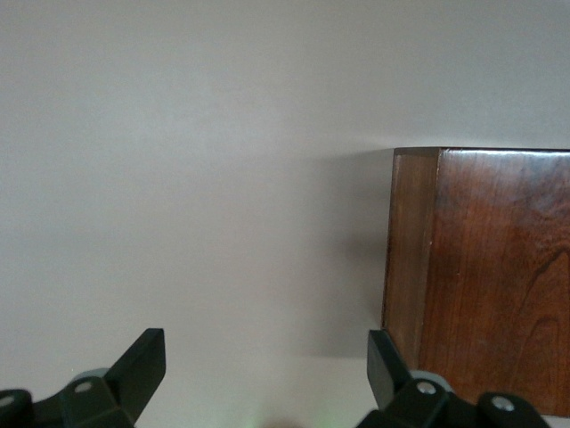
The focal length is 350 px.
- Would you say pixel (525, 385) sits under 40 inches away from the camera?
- yes
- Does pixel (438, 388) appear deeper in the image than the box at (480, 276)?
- no
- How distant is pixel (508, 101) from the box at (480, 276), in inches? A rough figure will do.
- 13 inches
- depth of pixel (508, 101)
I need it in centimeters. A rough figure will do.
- 58 centimeters
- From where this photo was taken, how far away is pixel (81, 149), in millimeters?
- 630 millimeters
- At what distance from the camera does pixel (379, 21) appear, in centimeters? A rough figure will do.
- 56 centimeters
